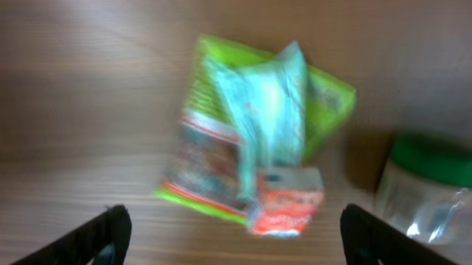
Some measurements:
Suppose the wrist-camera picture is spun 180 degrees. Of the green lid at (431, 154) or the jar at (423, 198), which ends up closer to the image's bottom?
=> The green lid.
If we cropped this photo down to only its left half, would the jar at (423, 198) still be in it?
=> No.
